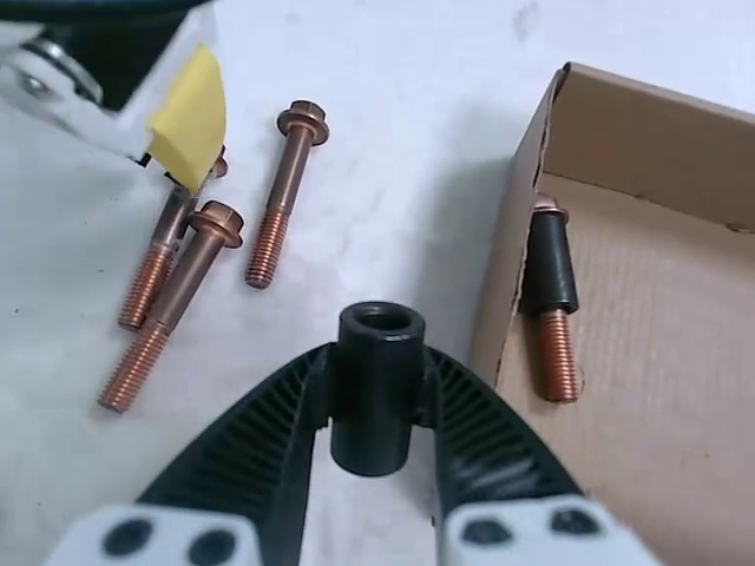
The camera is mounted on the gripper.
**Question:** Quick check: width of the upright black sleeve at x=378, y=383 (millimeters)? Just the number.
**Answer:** 20

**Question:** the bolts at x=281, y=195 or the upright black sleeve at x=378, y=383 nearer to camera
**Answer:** upright black sleeve

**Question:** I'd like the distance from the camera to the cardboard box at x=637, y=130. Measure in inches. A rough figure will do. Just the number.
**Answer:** 8

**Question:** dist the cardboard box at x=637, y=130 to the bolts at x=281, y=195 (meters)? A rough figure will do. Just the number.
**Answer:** 0.13

